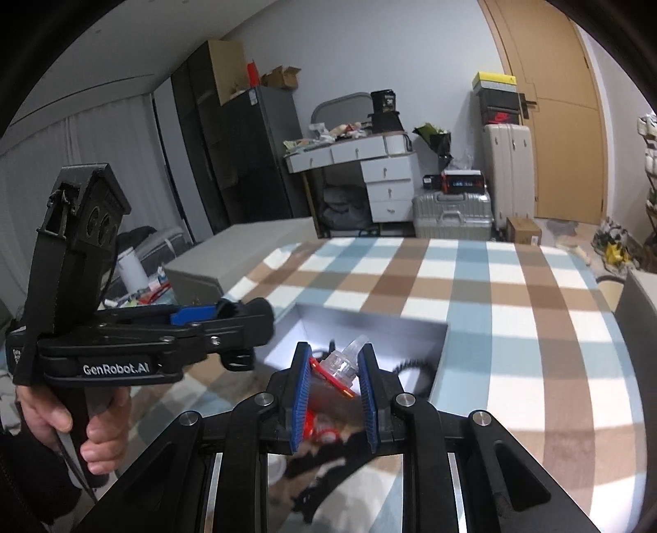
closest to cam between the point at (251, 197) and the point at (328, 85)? point at (328, 85)
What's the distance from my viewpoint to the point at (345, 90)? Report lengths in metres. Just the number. 1.68
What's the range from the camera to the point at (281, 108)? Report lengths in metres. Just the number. 1.77
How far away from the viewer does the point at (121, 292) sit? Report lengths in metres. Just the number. 1.03
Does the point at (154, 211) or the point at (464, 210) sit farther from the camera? point at (154, 211)
